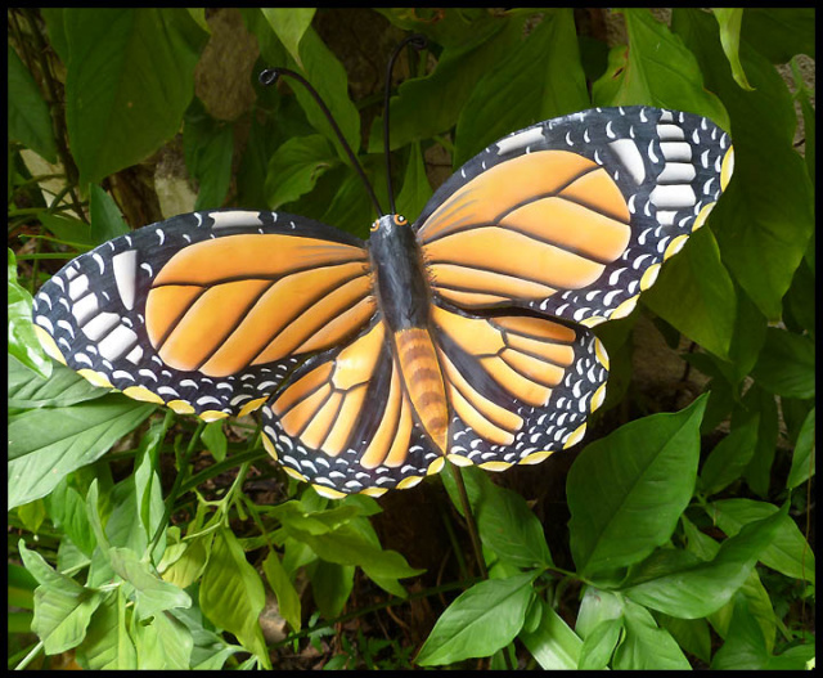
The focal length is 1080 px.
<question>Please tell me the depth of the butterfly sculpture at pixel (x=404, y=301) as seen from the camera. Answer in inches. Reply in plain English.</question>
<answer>Seen from the camera, the butterfly sculpture at pixel (x=404, y=301) lies at a depth of 19.2 in.</answer>
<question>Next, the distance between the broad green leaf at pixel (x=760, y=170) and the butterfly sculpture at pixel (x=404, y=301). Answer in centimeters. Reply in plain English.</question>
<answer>The Euclidean distance from the broad green leaf at pixel (x=760, y=170) to the butterfly sculpture at pixel (x=404, y=301) measures 19.2 cm.</answer>
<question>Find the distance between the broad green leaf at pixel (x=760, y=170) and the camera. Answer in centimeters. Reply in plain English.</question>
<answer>From where the picture was taken, the broad green leaf at pixel (x=760, y=170) is about 53.1 cm away.</answer>
